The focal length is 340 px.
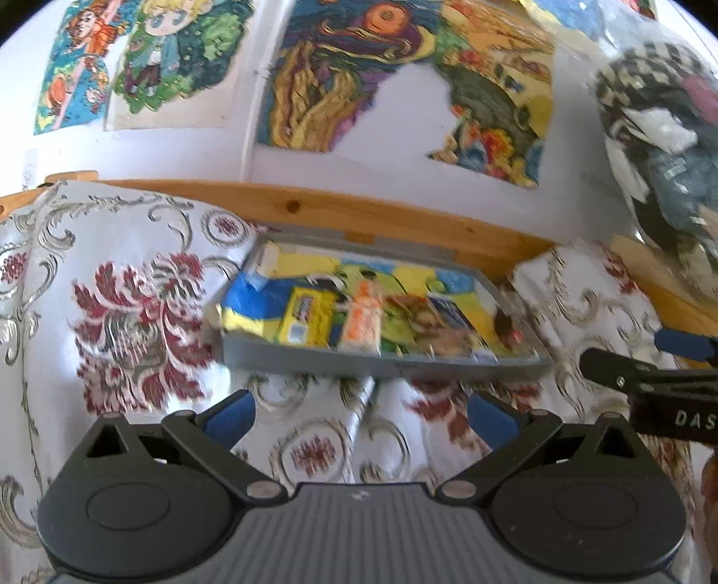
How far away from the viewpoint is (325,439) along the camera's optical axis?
253 millimetres

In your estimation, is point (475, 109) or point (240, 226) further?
point (475, 109)

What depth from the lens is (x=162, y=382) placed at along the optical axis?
9.49 inches

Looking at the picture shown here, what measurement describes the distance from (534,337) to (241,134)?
1.756 ft

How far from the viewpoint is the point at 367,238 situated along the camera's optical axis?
0.507 metres

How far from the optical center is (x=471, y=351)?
0.344 metres

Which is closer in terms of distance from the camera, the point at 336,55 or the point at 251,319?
the point at 251,319

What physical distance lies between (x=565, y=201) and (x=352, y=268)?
0.486 meters

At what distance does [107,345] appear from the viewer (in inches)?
8.84

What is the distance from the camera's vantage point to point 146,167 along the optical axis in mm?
460

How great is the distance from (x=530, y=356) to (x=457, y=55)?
521 mm

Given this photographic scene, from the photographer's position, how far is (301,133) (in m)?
0.485

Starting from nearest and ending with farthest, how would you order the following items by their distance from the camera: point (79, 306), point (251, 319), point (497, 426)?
point (497, 426) < point (79, 306) < point (251, 319)

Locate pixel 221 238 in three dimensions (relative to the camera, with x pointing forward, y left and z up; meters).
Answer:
(0.367, 0.168, 0.088)

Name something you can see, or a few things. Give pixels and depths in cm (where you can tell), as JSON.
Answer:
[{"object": "brown-printed pouch", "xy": [426, 324], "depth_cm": 36.6}, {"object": "orange-and-white packet", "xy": [364, 321], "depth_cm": 33.6}, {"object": "dark blue packet", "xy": [453, 315]}, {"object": "patterned cloth", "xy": [135, 315], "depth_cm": 25.9}, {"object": "yellow packet", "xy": [305, 317], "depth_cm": 35.4}, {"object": "wooden rail", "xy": [359, 211], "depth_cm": 48.8}]

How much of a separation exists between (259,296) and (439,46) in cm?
52.4

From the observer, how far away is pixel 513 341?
0.378m

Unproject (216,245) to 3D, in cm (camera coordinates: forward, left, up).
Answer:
(35.6, 16.9, 7.7)
